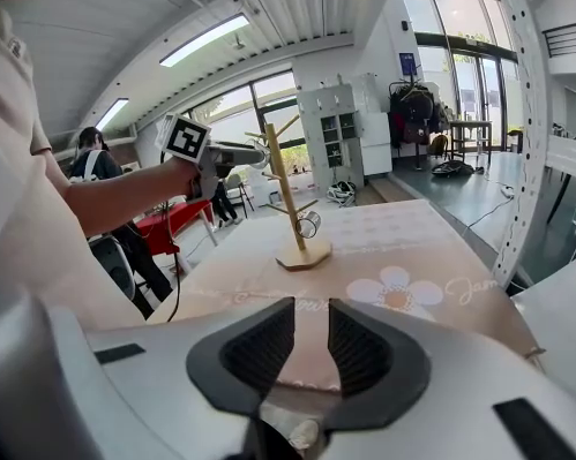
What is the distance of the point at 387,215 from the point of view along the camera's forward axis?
53.1 centimetres

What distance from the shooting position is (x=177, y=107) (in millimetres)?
3315

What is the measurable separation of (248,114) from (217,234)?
2574 mm

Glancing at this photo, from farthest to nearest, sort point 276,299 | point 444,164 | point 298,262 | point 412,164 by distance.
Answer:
point 412,164 > point 444,164 > point 298,262 > point 276,299

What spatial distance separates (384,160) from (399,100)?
1075mm

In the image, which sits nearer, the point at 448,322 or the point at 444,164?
the point at 448,322

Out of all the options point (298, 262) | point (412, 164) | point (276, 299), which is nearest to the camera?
point (276, 299)

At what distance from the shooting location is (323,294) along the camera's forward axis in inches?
13.46

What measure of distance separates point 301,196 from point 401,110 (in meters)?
2.339

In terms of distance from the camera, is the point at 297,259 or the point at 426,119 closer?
the point at 297,259

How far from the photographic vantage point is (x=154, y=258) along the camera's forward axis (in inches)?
96.55

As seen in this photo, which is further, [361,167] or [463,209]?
[361,167]

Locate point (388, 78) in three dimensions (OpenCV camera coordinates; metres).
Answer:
(1.721, -2.728, 2.152)

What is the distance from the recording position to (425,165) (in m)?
2.382

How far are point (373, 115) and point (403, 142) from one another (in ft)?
2.538

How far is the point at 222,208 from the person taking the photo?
2987 millimetres

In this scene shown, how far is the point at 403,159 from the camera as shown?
8.621ft

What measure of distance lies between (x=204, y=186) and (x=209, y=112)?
4410mm

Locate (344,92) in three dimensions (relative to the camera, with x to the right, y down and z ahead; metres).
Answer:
(0.856, -2.235, 2.249)

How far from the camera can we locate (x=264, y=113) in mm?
3241

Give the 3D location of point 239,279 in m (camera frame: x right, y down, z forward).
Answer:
(-0.130, 0.132, 0.463)

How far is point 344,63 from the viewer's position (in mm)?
2211

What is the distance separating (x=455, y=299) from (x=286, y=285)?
343 mm
